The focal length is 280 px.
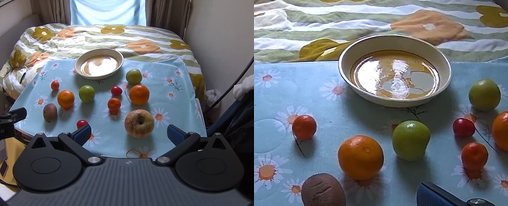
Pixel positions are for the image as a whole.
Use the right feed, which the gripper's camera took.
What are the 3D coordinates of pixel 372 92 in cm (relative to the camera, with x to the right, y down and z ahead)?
(-1.4, -1.7, 47.2)

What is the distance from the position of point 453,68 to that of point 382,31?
0.519 meters

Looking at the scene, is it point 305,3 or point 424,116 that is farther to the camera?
point 305,3

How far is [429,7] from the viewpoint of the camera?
117.7cm

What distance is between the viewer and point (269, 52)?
0.904 metres

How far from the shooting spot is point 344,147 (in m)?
0.341

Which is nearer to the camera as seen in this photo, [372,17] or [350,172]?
[350,172]

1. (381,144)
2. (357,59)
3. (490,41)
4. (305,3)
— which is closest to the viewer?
(381,144)

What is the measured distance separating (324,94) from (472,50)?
64.2cm

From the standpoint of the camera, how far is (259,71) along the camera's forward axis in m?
0.515

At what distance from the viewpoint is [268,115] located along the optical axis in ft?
1.413

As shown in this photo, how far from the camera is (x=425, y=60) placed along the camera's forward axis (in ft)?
1.780

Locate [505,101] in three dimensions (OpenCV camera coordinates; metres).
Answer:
(0.234, -0.005, 0.485)

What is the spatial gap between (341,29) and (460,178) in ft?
2.577

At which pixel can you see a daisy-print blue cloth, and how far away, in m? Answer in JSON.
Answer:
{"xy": [271, 140], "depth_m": 0.394}

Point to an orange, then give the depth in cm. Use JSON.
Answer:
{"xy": [360, 157], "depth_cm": 33.2}

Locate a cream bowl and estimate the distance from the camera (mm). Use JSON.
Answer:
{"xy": [395, 50], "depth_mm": 567}

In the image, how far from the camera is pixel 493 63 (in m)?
0.614

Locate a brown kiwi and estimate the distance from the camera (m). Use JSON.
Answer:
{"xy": [324, 196], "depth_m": 0.297}

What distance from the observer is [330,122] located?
0.427 m

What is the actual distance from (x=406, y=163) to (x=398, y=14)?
864mm
